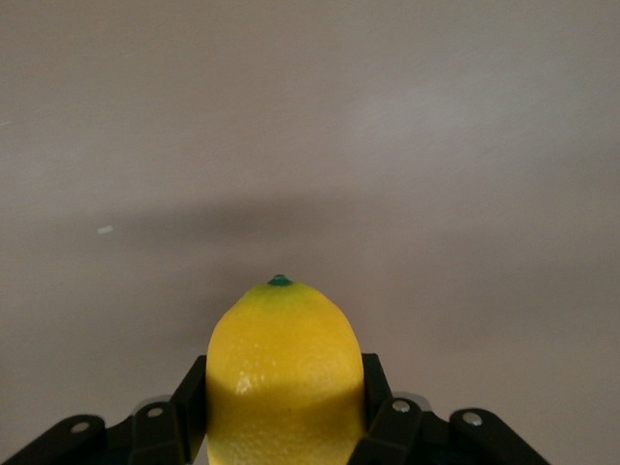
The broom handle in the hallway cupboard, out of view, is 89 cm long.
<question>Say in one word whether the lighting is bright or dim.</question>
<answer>Dim</answer>
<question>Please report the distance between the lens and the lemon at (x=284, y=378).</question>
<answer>11.8 cm.</answer>
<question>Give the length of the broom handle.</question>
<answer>89 cm</answer>
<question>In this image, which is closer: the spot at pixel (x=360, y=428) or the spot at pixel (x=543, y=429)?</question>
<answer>The spot at pixel (x=360, y=428).</answer>
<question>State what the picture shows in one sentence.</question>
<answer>A yellow lemon with a green tip is held between two black gripper fingers in front of a plain greyish-beige surface.</answer>
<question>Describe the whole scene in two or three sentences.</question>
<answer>Two black gripper fingers with visible metal fasteners hold a yellow lemon upright at the bottom of the view. The lemon has a small dark green tip, and its lower part is in shadow. Behind it is a plain greyish-beige surface with soft shadows and a small pale mark on the left.</answer>
